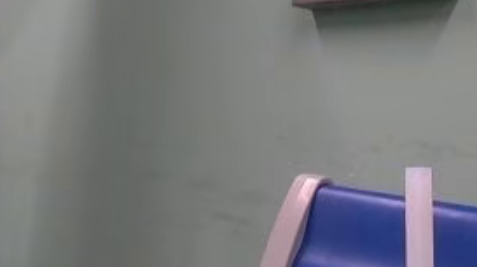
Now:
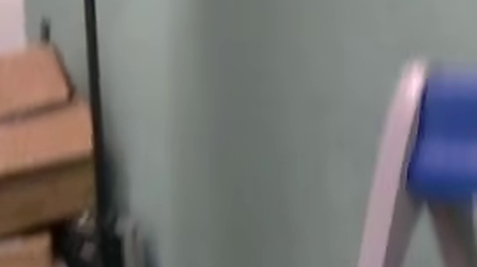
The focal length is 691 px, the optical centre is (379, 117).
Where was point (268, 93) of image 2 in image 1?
[151, 159]
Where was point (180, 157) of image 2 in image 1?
[46, 213]
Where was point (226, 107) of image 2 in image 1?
[104, 167]
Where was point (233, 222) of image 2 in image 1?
out of view
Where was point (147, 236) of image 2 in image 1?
out of view
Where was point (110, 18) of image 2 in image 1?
out of view
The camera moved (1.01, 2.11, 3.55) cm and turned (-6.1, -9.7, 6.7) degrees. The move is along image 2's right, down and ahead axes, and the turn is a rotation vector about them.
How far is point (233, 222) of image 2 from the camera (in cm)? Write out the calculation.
In image 1: out of view, so can't triangulate
Depth ~ 140.5 cm
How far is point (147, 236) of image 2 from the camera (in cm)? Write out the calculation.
In image 1: out of view, so can't triangulate
Depth ~ 176.0 cm
